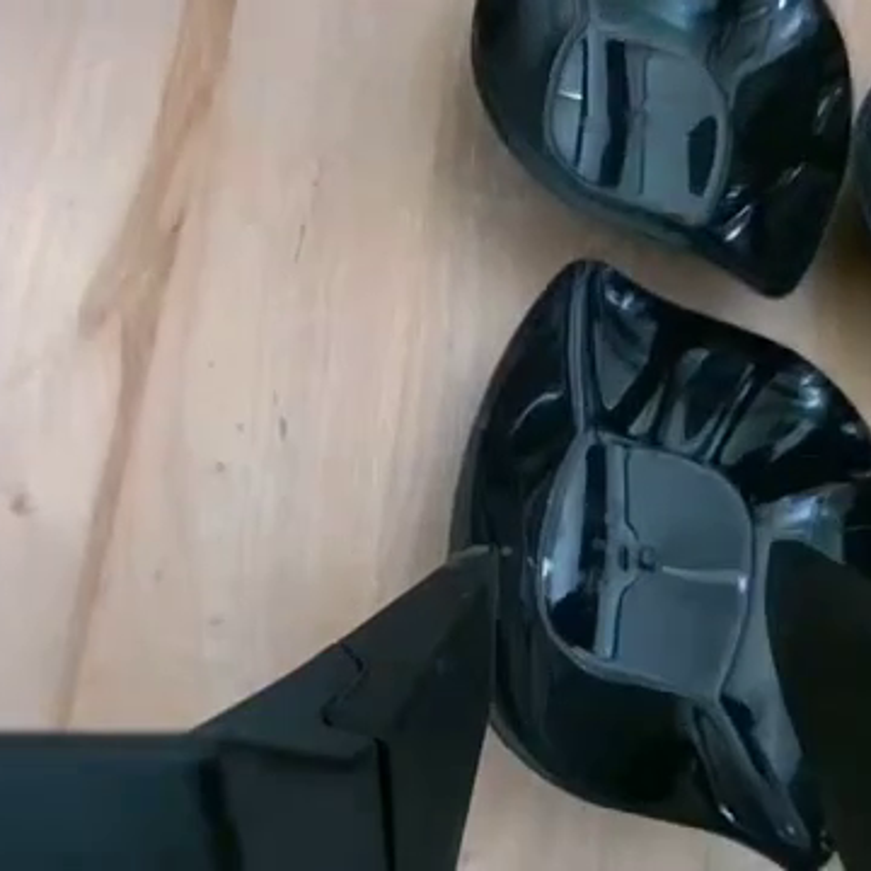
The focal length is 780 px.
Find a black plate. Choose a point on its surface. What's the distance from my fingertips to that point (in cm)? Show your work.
Where the fingertips would meet: at (625, 572), depth ~ 10.9 cm
Black plate: at (673, 456), depth ~ 13.3 cm
Forward = object depth - fingertip depth = 13.3 - 10.9 = 2.4 cm
Right of the fingertips ~ 1.1 cm
Down from the fingertips ~ -1.6 cm
Distance = sqrt(forward**2 + right**2 + down**2) = sqrt(2.4**2 + 1.1**2 + (-1.6)**2) = 3.1 cm
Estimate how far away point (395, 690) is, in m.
0.07
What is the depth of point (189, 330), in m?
0.14
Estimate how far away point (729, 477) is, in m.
0.14
